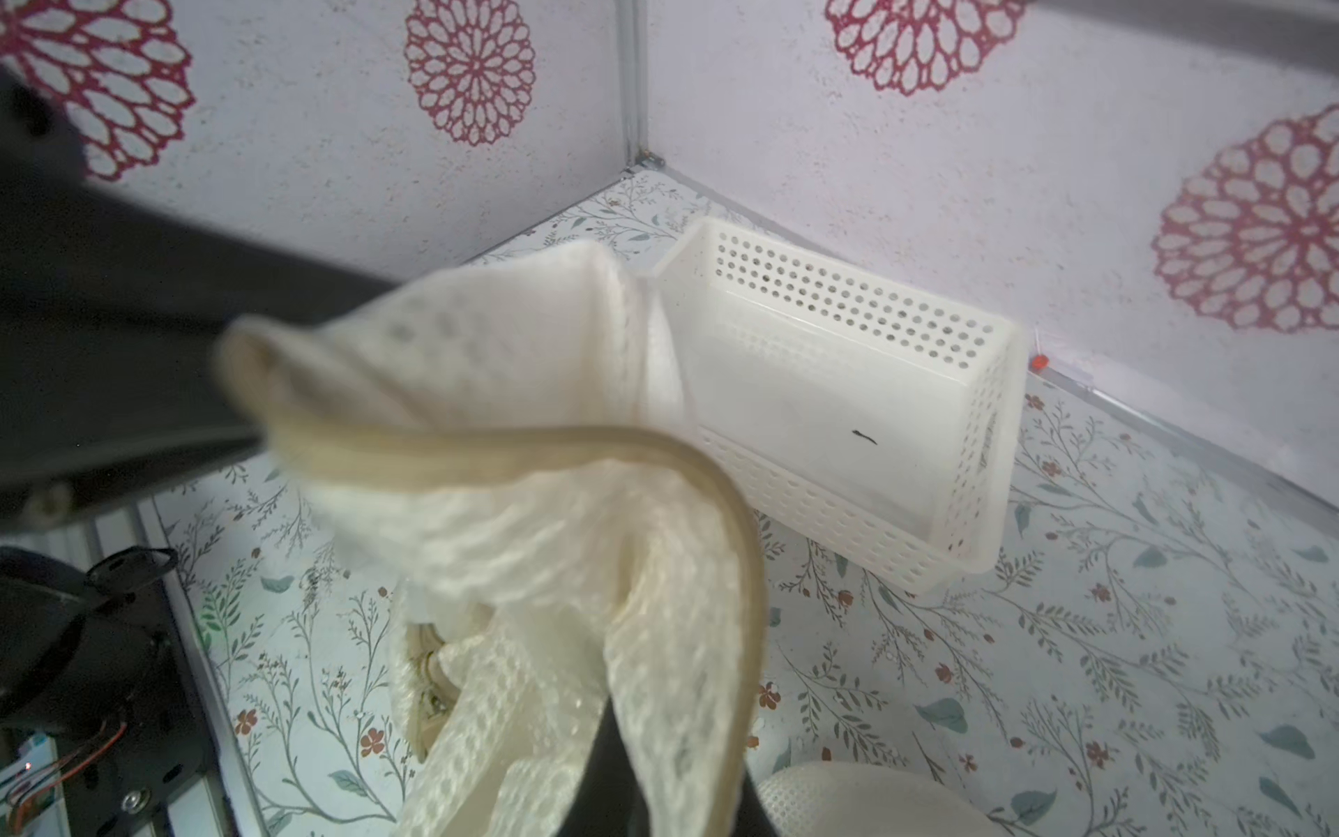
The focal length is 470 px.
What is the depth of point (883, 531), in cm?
33.2
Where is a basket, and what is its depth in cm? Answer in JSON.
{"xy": [853, 379], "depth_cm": 49.6}
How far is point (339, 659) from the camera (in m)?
0.349
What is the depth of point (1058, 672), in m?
0.341
